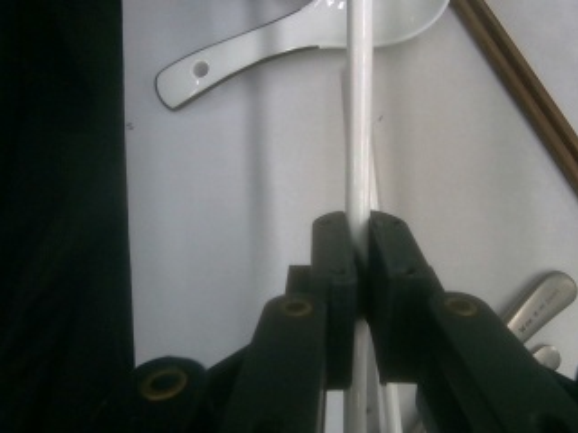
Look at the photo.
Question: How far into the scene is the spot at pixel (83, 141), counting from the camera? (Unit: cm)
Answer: Around 21.3 centimeters

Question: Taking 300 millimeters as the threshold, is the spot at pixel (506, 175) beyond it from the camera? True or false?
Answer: False

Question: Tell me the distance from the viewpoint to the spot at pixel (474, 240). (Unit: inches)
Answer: Around 6.9 inches

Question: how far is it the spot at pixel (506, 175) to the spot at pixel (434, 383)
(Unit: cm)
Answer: Around 15.0 centimeters

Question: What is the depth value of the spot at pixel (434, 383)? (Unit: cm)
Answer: Around 6.4 centimeters

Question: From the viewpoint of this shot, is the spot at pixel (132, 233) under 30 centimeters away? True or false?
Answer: True

